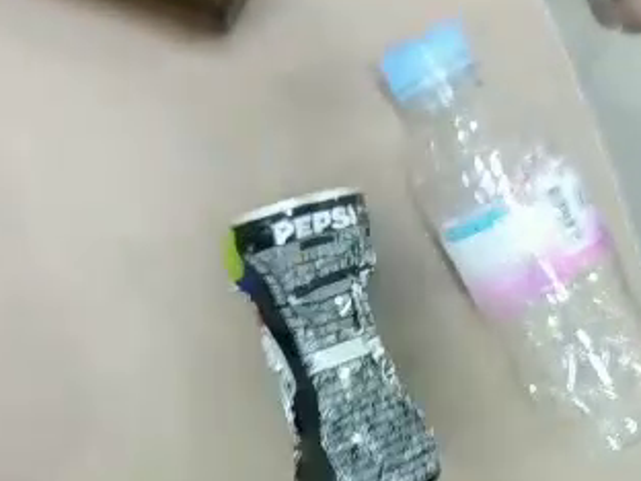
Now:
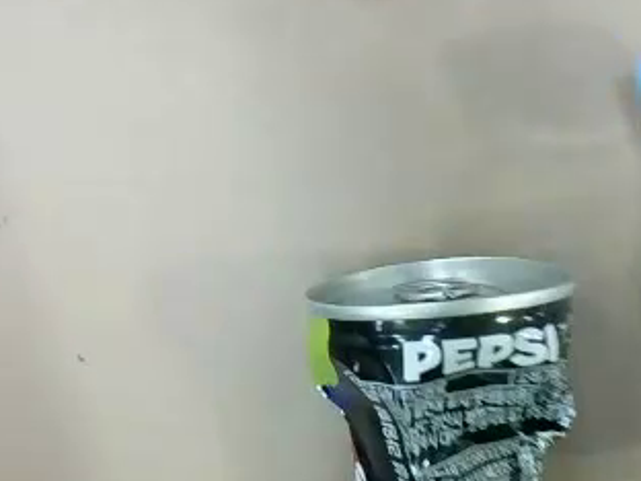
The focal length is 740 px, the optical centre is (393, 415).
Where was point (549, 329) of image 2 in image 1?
[350, 207]
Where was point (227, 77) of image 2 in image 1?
[147, 121]
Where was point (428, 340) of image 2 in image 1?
[284, 220]
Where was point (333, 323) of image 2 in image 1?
[235, 229]
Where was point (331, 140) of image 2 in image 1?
[214, 148]
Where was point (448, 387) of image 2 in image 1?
[301, 247]
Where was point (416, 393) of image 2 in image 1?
[284, 252]
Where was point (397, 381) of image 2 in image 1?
[273, 246]
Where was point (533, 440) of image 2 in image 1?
[358, 279]
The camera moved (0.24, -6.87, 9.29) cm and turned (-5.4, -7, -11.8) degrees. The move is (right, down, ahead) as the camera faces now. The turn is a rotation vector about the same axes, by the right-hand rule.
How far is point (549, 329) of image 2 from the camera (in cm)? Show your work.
In image 1: (350, 207)
Lens distortion: small
With the camera's turn undone = (350, 207) rotated by (5.4, 7, 11.8) degrees = (492, 134)
Disparity in y = 134 - 329 = -195 px
Pixels from centre = 134 - 415 = -281 px
Depth = (focal length * move down - pixels from centre * move ahead) / disparity = (740 * (-6.87) - (-281) * 9.29) / (-195) = (-5083.8 - (-2610.49)) / (-195) = -2473.31 / (-195) = 12.7 cm
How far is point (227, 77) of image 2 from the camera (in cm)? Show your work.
In image 1: (147, 121)
Lens distortion: too large to triangulate
Estimated depth ~ 14.7 cm
